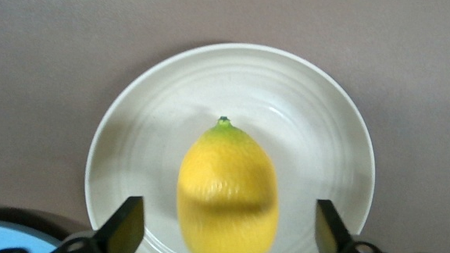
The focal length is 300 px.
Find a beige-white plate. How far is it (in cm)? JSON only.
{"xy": [309, 112], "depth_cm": 21.4}
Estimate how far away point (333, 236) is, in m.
0.12
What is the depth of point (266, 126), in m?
0.22
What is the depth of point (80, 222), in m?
0.22
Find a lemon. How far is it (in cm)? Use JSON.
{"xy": [227, 194], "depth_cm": 16.1}
